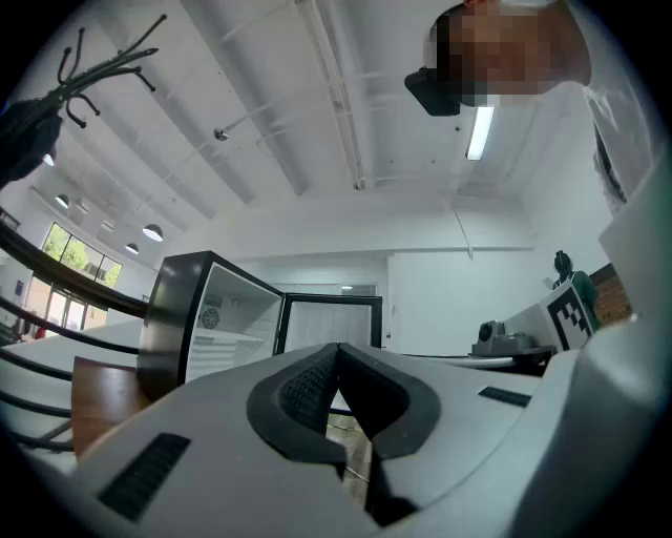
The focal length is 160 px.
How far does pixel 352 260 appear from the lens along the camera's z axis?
2.99 metres

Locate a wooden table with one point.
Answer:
[99, 388]

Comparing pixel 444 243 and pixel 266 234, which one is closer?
pixel 444 243

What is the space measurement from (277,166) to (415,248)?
2953 millimetres

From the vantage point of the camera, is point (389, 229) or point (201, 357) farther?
point (389, 229)

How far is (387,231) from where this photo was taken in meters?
2.55

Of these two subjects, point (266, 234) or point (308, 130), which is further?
point (266, 234)

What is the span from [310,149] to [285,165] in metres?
0.58

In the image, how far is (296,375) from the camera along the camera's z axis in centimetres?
6.7

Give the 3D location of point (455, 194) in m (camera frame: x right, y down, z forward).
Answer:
(2.341, -1.486, 2.544)

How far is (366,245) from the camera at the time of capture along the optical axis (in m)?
2.54

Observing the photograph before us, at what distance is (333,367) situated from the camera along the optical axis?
9.6 cm

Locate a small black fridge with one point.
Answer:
(177,316)

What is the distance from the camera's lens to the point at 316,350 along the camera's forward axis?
0.315 ft

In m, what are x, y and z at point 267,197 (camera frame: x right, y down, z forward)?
(-1.684, -1.763, 3.461)

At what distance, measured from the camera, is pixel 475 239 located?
211.4 cm

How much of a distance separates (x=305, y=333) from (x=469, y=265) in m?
2.65

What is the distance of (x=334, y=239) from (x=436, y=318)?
79.91 inches

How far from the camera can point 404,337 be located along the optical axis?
1.97 meters
